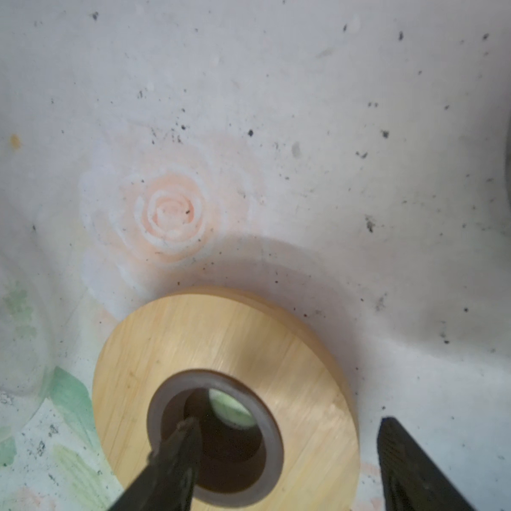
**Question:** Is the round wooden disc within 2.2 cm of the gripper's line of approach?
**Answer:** No.

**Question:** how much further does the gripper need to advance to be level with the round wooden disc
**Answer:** Approximately 2.5 cm.

